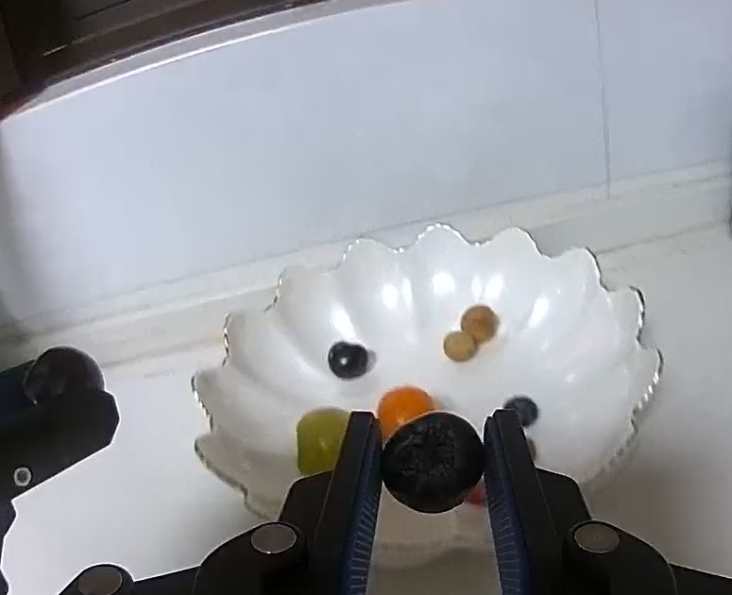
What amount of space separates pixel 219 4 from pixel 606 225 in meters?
0.415

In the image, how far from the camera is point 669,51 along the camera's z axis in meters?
0.418

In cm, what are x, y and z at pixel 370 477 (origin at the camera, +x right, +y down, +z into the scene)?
(0.0, 3.3, 10.5)

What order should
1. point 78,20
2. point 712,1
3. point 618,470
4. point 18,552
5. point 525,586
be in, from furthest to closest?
1. point 78,20
2. point 712,1
3. point 18,552
4. point 618,470
5. point 525,586

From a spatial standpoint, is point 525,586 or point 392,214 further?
point 392,214

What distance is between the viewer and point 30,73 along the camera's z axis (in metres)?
0.445

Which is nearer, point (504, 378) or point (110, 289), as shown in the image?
point (504, 378)

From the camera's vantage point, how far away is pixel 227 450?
0.329m

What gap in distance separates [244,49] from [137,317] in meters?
0.256

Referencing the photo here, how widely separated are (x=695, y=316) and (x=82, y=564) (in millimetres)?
488

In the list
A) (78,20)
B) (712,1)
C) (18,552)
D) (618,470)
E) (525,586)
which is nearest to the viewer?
(525,586)

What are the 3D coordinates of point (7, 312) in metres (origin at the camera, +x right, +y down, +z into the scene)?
(-0.361, 0.018, 0.505)

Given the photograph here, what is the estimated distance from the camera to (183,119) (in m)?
0.427

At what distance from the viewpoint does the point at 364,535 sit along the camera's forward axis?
0.094 m

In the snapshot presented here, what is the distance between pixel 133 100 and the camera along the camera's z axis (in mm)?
413

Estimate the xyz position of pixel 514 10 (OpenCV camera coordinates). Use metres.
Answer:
(0.110, -0.220, 0.398)

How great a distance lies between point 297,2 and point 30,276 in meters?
0.347

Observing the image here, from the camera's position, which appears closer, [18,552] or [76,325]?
[18,552]

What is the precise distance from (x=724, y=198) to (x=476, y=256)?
10.75 inches

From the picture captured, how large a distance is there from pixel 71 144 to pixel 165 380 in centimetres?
21.5

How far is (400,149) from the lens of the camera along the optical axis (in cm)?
45.6

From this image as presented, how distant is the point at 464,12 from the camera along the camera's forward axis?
1.306ft

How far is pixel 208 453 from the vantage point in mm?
309
